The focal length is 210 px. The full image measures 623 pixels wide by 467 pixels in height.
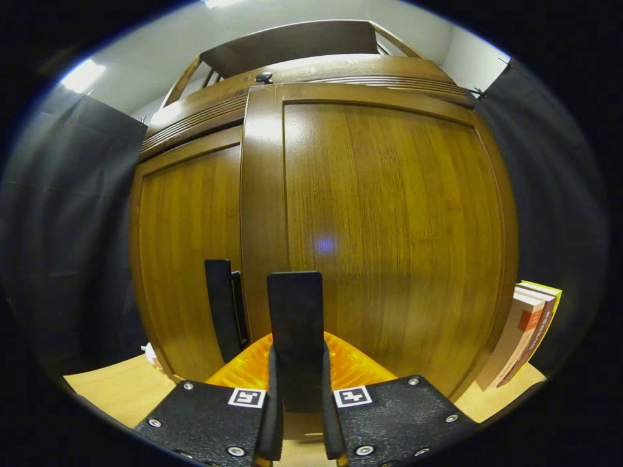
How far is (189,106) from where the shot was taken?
277 mm

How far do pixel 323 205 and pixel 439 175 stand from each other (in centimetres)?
14.0

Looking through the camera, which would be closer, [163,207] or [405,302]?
[405,302]

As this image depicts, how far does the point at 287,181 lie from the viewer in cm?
19.6

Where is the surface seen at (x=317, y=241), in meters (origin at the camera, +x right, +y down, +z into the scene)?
(0.005, 0.009, 0.195)

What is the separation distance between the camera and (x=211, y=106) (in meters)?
0.27

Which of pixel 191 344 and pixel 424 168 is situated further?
pixel 191 344

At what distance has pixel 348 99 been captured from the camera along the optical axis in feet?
0.64

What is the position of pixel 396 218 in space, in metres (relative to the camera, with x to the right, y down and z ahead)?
(0.084, -0.017, 0.194)

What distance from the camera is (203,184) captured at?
9.91 inches

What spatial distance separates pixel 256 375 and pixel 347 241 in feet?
0.49

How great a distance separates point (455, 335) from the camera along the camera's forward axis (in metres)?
0.18

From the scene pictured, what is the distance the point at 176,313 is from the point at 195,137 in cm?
32.8

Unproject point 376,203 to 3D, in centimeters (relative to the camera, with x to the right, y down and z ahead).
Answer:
(6.4, -3.3, 19.5)

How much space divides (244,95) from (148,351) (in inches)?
30.31

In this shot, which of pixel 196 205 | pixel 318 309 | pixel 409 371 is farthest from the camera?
pixel 196 205

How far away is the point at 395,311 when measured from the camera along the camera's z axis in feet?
0.62

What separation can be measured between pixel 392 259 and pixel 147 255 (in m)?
0.36

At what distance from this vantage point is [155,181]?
0.893 feet

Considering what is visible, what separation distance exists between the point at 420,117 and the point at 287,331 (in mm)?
292

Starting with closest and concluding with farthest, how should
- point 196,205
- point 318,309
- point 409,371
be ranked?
point 318,309 → point 409,371 → point 196,205

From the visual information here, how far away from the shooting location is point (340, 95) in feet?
0.64
